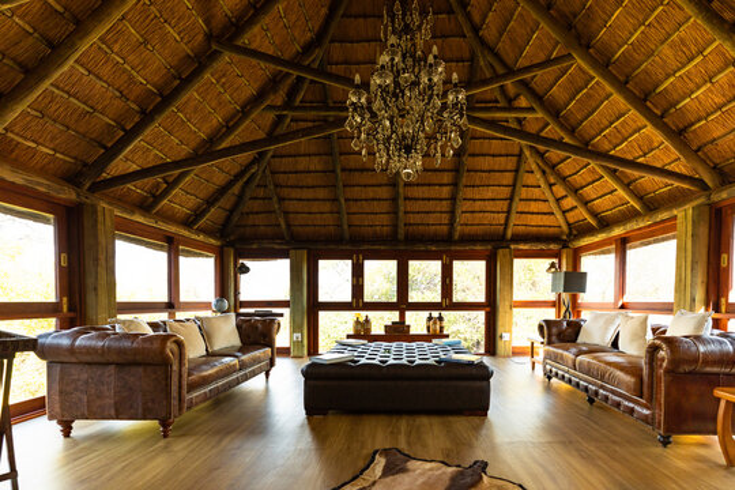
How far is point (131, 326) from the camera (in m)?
3.612
